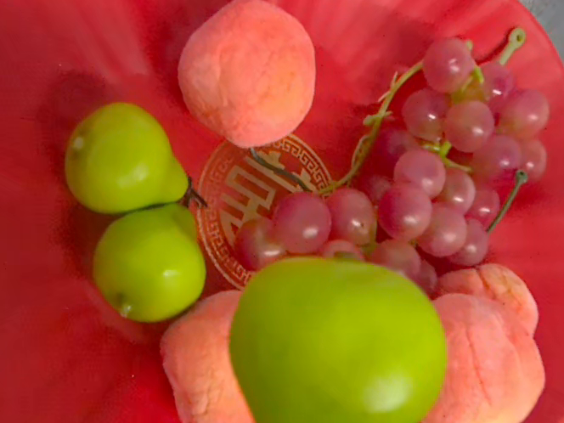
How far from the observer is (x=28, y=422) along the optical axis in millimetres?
137

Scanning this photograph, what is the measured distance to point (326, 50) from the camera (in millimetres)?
232

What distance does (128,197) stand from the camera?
158mm

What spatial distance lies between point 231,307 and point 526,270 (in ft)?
0.445

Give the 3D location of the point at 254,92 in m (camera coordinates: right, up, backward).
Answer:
(-0.007, 0.032, -0.169)

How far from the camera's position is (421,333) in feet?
0.289

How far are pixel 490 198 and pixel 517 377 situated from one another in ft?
0.247

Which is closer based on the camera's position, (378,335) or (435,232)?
(378,335)

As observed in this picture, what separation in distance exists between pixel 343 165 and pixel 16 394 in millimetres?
138

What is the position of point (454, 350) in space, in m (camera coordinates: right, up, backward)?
(0.050, -0.038, -0.161)

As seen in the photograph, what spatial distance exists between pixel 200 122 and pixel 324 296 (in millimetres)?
123

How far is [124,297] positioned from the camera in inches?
6.03

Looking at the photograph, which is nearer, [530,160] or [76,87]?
[76,87]

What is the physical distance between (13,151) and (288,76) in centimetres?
7.8

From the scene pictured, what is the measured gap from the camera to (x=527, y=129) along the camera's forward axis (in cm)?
21.8

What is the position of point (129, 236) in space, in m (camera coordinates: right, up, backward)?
(-0.040, -0.006, -0.154)

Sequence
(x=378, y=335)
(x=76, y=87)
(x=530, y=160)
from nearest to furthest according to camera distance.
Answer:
1. (x=378, y=335)
2. (x=76, y=87)
3. (x=530, y=160)

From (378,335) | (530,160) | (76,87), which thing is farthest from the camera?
(530,160)

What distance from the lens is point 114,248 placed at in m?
0.152

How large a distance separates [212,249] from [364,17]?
110 millimetres

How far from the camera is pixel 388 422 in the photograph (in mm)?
83

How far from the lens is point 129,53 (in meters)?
0.187
